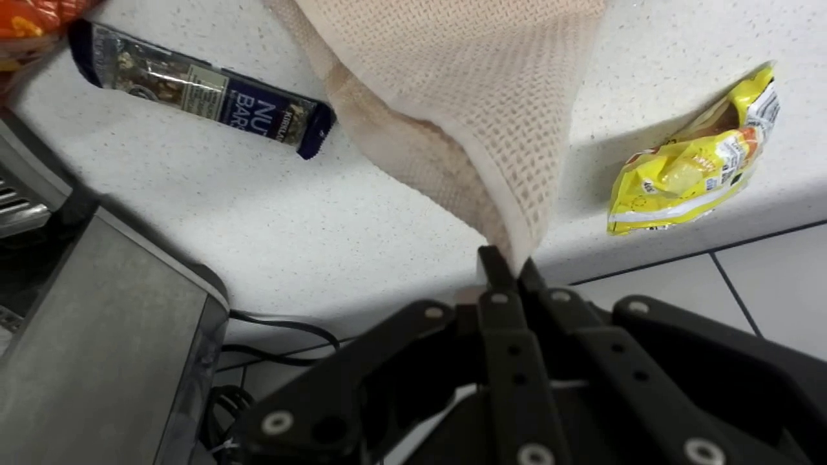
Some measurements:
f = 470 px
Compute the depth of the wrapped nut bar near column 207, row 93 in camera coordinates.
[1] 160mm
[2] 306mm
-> [2]
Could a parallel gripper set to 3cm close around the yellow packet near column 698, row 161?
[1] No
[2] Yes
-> [1]
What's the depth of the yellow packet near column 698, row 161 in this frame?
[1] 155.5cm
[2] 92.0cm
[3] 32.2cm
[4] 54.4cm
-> [3]
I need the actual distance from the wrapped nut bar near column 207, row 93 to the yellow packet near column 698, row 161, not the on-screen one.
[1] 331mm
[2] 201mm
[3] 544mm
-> [1]
